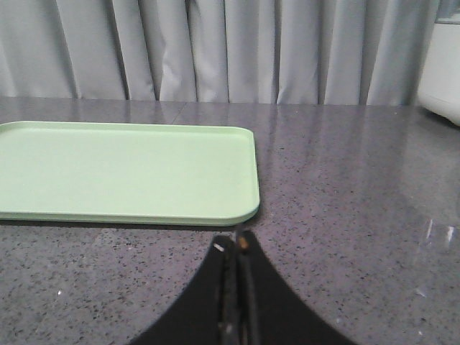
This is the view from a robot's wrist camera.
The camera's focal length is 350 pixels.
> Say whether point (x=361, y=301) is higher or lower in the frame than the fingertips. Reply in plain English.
In the frame, point (x=361, y=301) appears lower than the fingertips.
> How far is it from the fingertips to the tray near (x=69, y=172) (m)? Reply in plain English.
The tray near (x=69, y=172) lies roughly 0.339 meters from the fingertips.
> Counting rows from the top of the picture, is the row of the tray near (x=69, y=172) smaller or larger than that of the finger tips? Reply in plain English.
The row number is smaller for the tray near (x=69, y=172).
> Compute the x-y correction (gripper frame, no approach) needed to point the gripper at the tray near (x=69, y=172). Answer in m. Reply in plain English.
To line the gripper up with the tray near (x=69, y=172) in its own frame, it should move 0.184 meters left and 0.079 meters down.
